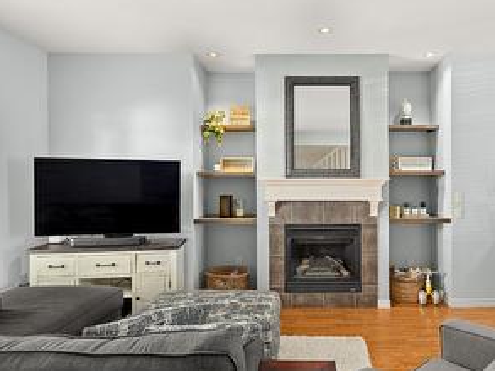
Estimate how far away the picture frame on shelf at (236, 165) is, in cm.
497.7
